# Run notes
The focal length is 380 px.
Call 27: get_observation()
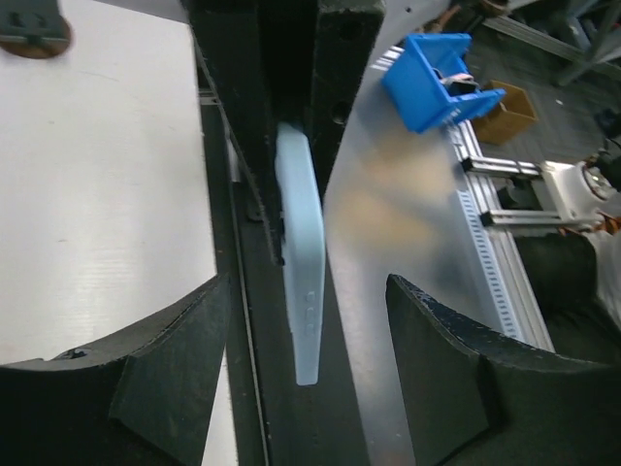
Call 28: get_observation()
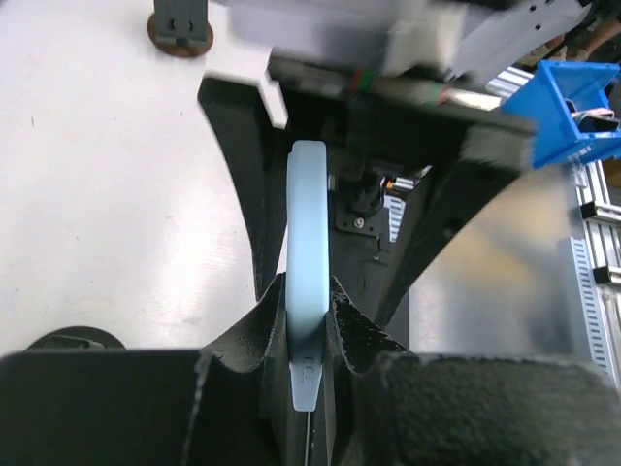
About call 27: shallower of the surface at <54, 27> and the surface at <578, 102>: surface at <54, 27>
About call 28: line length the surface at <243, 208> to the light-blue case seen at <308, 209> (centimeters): 6.0
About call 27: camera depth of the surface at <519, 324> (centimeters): 71.6
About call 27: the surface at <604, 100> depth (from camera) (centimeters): 394.7
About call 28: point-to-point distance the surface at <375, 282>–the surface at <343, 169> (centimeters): 34.4
